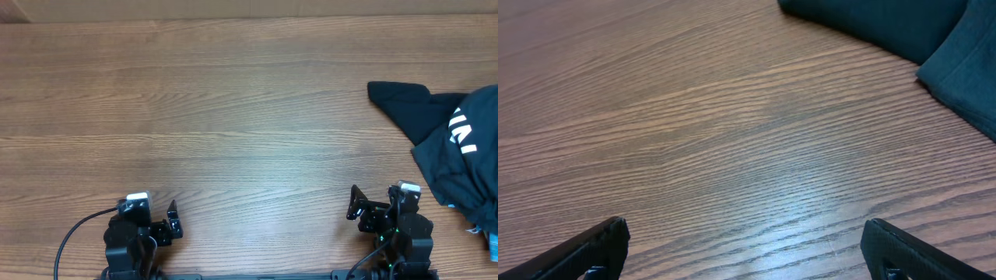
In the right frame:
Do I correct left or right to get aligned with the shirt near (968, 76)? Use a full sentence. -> With the gripper as reference, the shirt near (968, 76) sits to the right.
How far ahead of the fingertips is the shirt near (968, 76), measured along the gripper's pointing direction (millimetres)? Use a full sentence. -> The remaining forward travel before the fingers are even with the shirt near (968, 76) is 126 mm.
